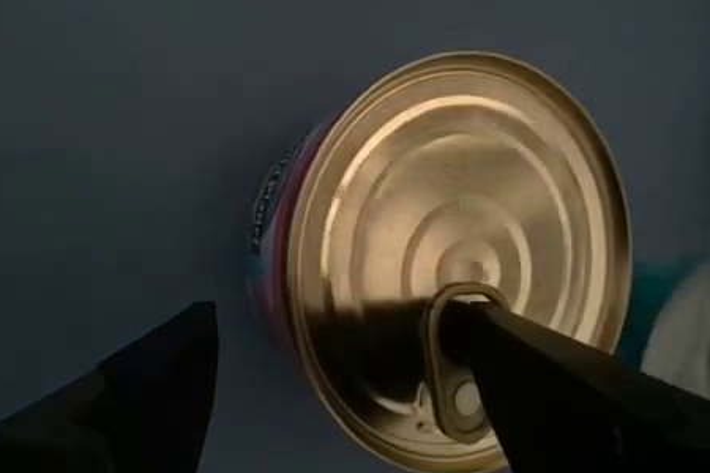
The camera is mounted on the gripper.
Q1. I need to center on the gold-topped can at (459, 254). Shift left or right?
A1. right

